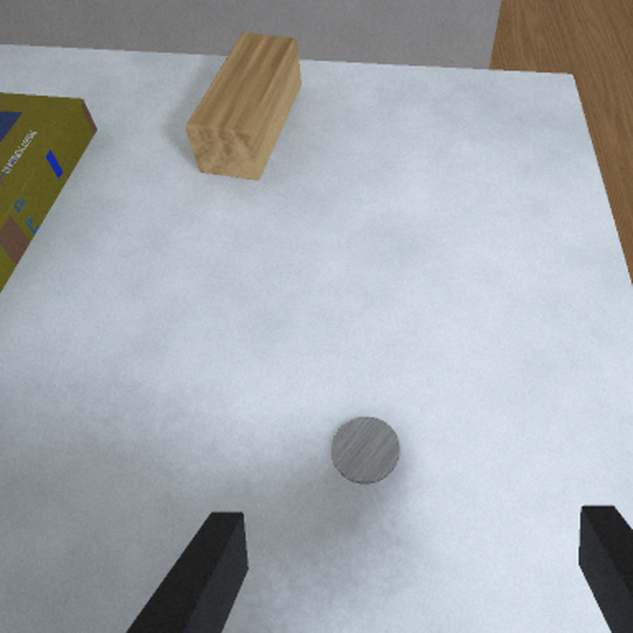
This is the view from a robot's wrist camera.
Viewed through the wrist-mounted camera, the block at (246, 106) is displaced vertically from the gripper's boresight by 12.0 cm up.
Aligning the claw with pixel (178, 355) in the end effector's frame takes 9.3 cm to the left and 1.3 cm up.
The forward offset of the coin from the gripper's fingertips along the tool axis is 7.5 cm.
